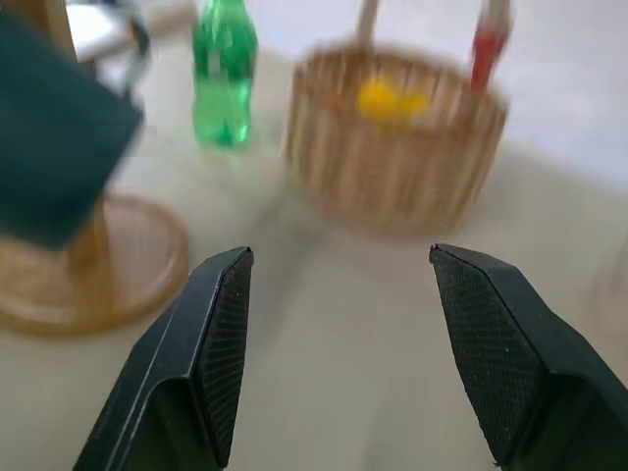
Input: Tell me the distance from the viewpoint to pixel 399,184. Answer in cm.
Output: 31.3cm.
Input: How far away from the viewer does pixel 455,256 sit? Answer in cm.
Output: The camera is 8.8cm from pixel 455,256.
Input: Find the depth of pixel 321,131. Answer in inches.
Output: It's 12.4in away.
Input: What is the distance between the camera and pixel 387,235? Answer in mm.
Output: It's 342mm away.
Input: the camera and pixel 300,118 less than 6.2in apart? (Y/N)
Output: N.
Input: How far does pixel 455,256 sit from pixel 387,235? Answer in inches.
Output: I get 10.1in.
